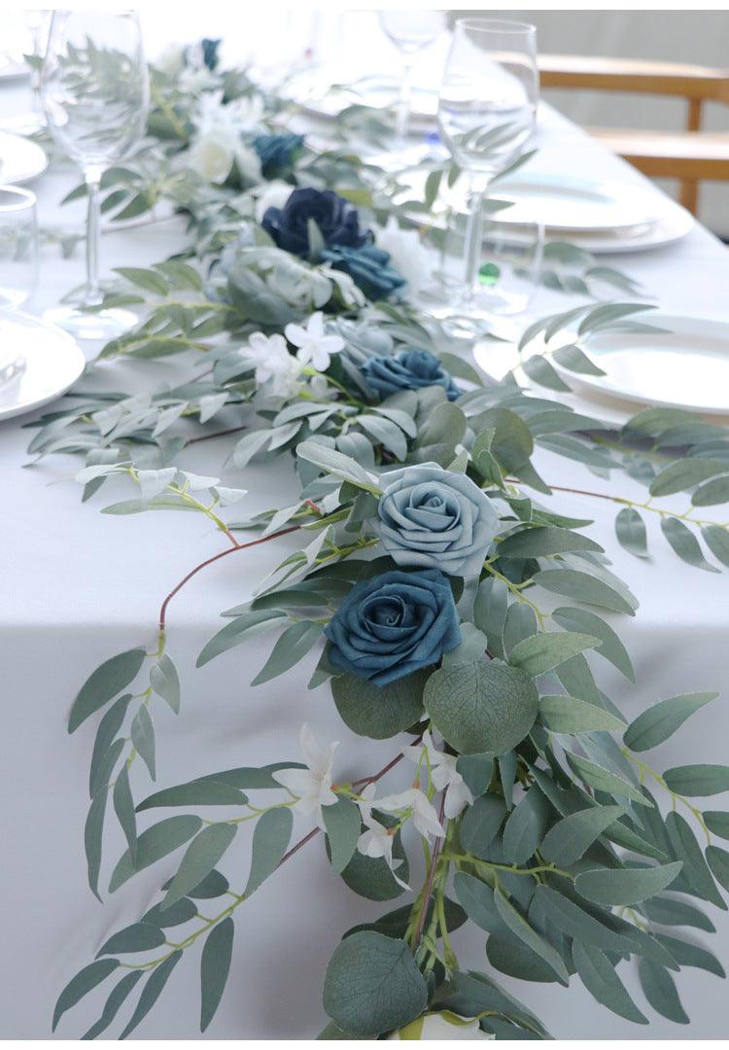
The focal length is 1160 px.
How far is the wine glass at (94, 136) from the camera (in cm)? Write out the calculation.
Opposite edges: (94, 10), (94, 340)
Physical size ≈ 27.3 cm
Size in the image = 340 − 10 = 330 px
Distance = focal length × physical size ÷ size in the image = 1160 × 27.3 ÷ 330 = 96.0 cm
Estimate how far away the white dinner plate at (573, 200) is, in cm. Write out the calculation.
Opposite edges: (490, 194), (656, 218)
Physical size ≈ 20.7 cm
Size in the image = √((656 − 490)² + (218 − 194)²) = 168 px
Distance = focal length × physical size ÷ size in the image = 1160 × 20.7 ÷ 168 = 142.9 cm
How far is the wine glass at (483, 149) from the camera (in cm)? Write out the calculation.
Opposite edges: (493, 20), (479, 334)
Physical size ≈ 27.7 cm
Size in the image = √((493 − 479)² + (334 − 20)²) = 314 px
Distance = focal length × physical size ÷ size in the image = 1160 × 27.7 ÷ 314 = 102.3 cm
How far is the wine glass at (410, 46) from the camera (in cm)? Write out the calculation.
Opposite edges: (402, 8), (402, 137)
Physical size ≈ 18.7 cm
Size in the image = 137 − 8 = 129 px
Distance = focal length × physical size ÷ size in the image = 1160 × 18.7 ÷ 129 = 168.2 cm
